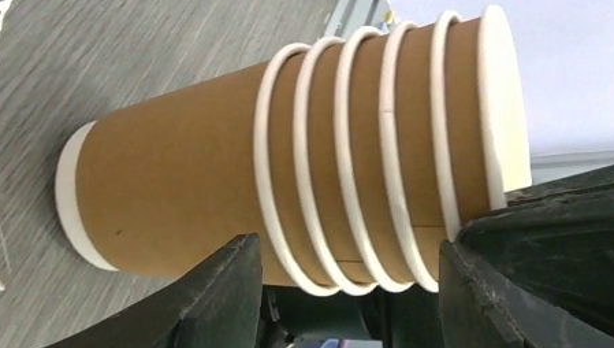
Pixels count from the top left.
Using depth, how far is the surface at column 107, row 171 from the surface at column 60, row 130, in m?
0.033 metres.
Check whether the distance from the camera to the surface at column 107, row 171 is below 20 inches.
Yep.
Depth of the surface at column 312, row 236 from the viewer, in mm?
171 millimetres.
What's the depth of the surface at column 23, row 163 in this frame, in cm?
21.6 centimetres.
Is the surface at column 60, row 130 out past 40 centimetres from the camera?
Nope.
